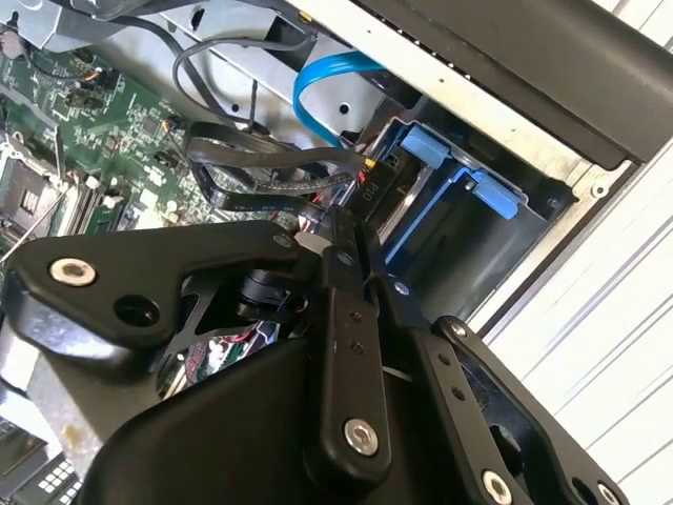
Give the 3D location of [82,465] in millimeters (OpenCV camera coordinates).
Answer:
(-38, 33, 63)

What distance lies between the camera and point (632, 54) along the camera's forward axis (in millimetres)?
122

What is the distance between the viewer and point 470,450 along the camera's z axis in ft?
0.23

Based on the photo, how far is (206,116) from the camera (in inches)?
12.54

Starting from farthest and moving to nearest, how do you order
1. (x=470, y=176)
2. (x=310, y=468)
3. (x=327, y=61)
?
(x=470, y=176) > (x=327, y=61) > (x=310, y=468)

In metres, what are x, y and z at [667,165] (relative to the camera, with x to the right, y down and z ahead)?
(0.218, -0.056, 0.270)

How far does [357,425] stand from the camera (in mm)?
68

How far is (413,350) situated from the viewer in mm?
97

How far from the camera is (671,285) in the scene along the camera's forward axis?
11.40 inches

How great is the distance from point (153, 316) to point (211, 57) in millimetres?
285

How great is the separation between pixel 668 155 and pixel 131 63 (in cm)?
38.9

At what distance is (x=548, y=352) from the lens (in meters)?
0.33

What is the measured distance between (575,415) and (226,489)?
0.36m

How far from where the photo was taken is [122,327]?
67 mm

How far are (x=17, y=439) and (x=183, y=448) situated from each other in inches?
15.69

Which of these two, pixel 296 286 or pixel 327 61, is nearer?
pixel 296 286

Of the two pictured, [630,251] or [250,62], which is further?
[630,251]

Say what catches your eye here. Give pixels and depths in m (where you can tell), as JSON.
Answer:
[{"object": "blue carrier", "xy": [451, 160], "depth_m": 0.162}, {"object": "blue data cable", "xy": [321, 74]}]
